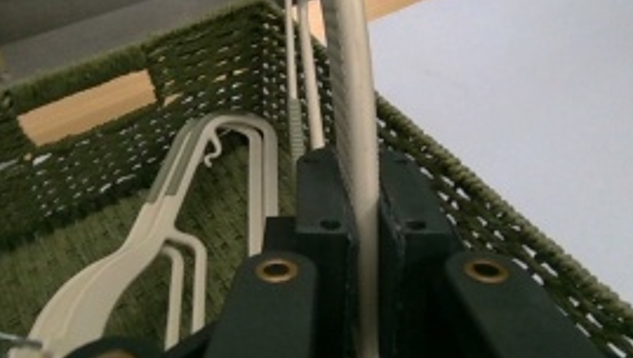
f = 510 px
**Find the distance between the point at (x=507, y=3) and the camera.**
Its depth is about 58.8 cm.

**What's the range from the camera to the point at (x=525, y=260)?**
Around 24.0 cm.

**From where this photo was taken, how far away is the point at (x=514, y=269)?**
Around 7.3 cm.

